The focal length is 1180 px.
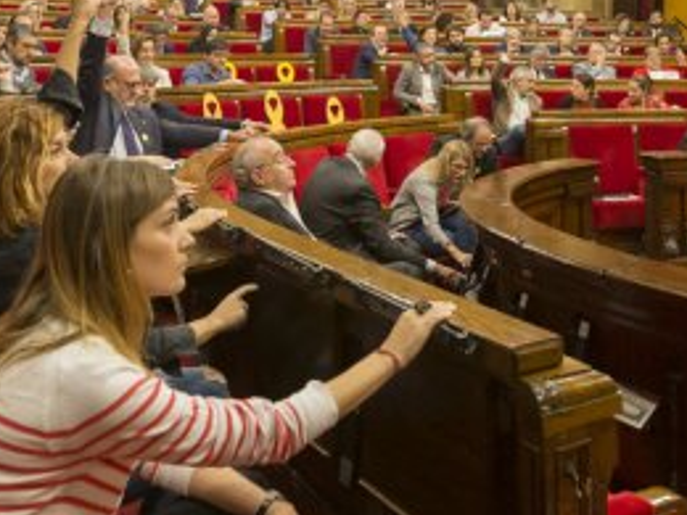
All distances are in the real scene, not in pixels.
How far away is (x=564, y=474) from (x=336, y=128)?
411 cm

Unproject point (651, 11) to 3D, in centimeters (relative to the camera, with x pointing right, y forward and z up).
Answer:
(434, 1632, 347)

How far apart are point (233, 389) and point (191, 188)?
0.66 meters

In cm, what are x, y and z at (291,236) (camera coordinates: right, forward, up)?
(-10, 247, 4)

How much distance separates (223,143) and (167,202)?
121 inches

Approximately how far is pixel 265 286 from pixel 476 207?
1442 mm

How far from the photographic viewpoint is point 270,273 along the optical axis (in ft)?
8.24

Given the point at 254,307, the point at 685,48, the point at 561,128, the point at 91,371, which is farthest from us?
the point at 685,48

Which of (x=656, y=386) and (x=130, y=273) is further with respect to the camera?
(x=656, y=386)

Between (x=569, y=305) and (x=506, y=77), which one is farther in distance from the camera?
(x=506, y=77)

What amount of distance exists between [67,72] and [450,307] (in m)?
2.10

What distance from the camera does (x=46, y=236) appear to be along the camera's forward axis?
1.53 meters

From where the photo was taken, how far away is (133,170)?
1.53m

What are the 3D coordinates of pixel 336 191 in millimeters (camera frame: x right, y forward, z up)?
(-19, 4064, 227)

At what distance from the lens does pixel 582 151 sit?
7.07 metres

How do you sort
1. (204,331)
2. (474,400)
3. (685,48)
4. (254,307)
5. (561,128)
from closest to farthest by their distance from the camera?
(474,400), (204,331), (254,307), (561,128), (685,48)

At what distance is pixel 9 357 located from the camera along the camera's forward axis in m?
1.41

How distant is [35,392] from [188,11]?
12401 millimetres

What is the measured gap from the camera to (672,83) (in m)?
8.52

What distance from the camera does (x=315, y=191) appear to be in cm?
412

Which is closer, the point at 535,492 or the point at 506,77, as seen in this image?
the point at 535,492

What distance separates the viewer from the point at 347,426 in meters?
2.24

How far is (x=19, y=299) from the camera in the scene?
1506 mm
